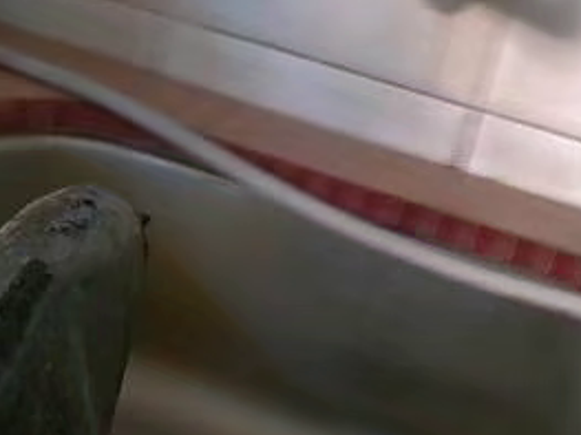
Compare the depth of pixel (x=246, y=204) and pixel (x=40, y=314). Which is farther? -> pixel (x=246, y=204)
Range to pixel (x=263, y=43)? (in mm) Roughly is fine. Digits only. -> 519
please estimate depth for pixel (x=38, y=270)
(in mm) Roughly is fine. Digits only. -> 78
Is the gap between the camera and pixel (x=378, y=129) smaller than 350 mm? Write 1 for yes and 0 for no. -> 0
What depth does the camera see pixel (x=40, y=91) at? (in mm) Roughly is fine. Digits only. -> 482
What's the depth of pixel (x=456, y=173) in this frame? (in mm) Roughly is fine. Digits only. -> 505
